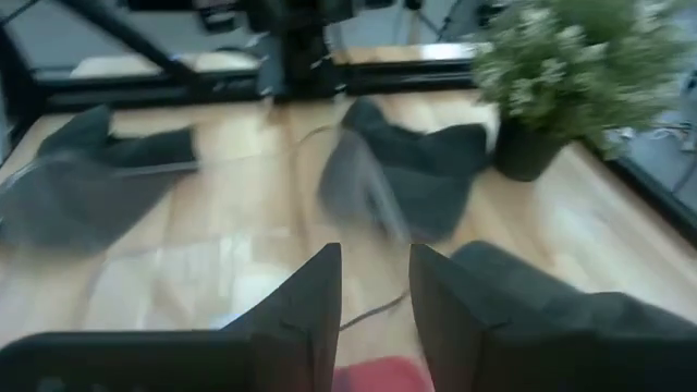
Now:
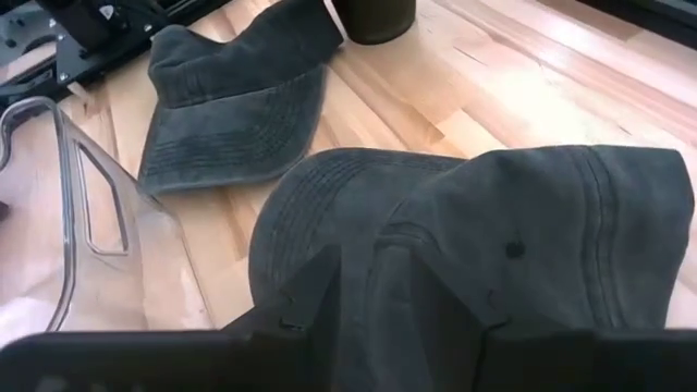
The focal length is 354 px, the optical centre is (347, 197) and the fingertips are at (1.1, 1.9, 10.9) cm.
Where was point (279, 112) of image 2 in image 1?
[444, 198]
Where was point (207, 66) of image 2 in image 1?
[410, 147]
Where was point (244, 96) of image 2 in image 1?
[426, 176]
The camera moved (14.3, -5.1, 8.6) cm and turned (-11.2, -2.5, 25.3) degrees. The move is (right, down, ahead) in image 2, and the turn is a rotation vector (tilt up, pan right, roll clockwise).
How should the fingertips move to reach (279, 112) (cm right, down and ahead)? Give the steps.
Same point in image 1: (444, 198)
Lens distortion: small
With the camera's turn undone = (444, 198) rotated by (11.2, 2.5, -25.3) degrees = (439, 82)
Disparity in x = 439 - 279 = 160 px
Pixels from centre = 439 - 347 = 92 px
Depth = (focal length * move right - pixels from centre * move ahead) / disparity = (354 * 14.3 - 92 * 8.6) / 160 = (5062.2 - 791.2) / 160 = 4271 / 160 = 26.7 cm
Right of the camera = (x - centre x) * depth / focal length = (279 - 347) * 26.7 / 354 = -5.1 cm
Down from the camera = (y - centre y) * depth / focal length = (112 - 197) * 26.7 / 354 = -6.4 cm
Offset = (right, down, depth) - fingertips = (-5.1, -6.4, 26.7) - (1.1, 1.9, 10.9) = (-6.2, -8.3, 15.8) cm
If I closed now, would that point be between the fingertips? no
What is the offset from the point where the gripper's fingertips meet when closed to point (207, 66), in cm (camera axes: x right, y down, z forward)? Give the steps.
Same point in image 1: (410, 147)
Lens distortion: small
With the camera's turn undone = (410, 147) rotated by (11.2, 2.5, -25.3) degrees = (385, 47)
Disparity in x = 385 - 207 = 178 px
Pixels from centre = 385 - 347 = 38 px
Depth = (focal length * move right - pixels from centre * move ahead) / disparity = (354 * 14.3 - 38 * 8.6) / 178 = (5062.2 - 326.8) / 178 = 4735.4 / 178 = 26.6 cm
Right of the camera = (x - centre x) * depth / focal length = (207 - 347) * 26.6 / 354 = -10.5 cm
Down from the camera = (y - centre y) * depth / focal length = (66 - 197) * 26.6 / 354 = -9.8 cm
Offset = (right, down, depth) - fingertips = (-10.5, -9.8, 26.6) - (1.1, 1.9, 10.9) = (-11.6, -11.7, 15.7) cm
If I closed now, would that point be between the fingertips? no
